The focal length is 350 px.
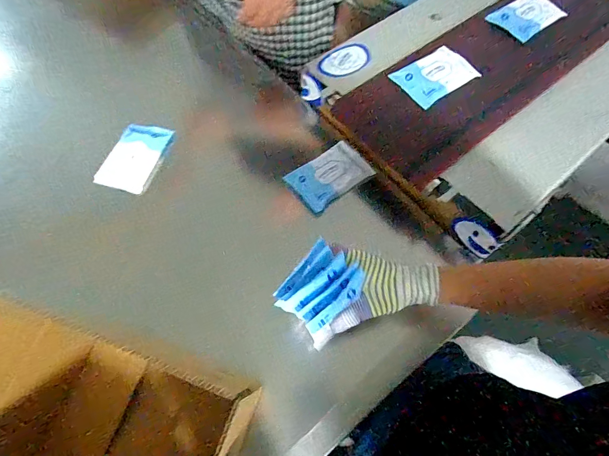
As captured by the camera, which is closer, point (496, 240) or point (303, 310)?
point (303, 310)

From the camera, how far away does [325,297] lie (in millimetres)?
388

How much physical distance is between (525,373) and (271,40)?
82.7 centimetres

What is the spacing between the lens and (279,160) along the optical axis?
97.7 cm

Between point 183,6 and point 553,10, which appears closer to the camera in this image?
point 553,10

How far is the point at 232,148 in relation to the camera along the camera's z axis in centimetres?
108.2

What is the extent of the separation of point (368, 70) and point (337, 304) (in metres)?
0.456

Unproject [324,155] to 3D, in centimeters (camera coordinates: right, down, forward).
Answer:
(3.6, -13.0, 63.5)

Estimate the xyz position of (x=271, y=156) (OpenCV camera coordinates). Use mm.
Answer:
(-92, -199, 981)

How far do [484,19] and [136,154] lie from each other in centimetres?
74.7

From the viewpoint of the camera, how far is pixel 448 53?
64.7 cm

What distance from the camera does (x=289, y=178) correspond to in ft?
1.991

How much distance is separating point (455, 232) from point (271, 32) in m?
0.549

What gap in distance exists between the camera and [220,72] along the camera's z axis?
0.952 meters

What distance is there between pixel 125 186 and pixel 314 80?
38.7 cm

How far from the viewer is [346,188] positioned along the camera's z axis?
1.956 feet

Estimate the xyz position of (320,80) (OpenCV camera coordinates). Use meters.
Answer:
(0.028, -0.265, 0.636)

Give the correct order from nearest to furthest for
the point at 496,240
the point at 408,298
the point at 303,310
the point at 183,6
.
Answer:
the point at 303,310 → the point at 408,298 → the point at 496,240 → the point at 183,6

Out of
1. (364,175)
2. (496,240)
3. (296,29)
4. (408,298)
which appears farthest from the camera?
(296,29)

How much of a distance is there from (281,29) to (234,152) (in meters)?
0.421

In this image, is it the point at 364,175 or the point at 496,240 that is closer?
the point at 496,240

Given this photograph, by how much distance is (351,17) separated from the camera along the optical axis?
1430 mm

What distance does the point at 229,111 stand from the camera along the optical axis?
100.4 centimetres
